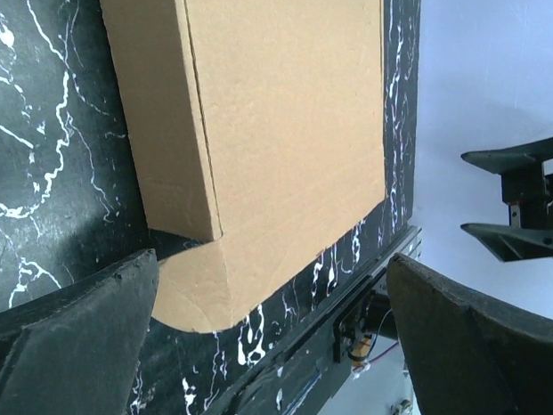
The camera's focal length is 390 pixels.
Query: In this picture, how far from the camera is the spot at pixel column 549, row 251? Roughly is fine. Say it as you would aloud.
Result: Forty-one centimetres.
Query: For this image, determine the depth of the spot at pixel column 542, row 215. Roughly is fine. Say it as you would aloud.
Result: Forty-three centimetres.
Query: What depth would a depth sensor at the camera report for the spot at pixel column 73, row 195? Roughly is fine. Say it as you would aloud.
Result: Twenty-one centimetres.
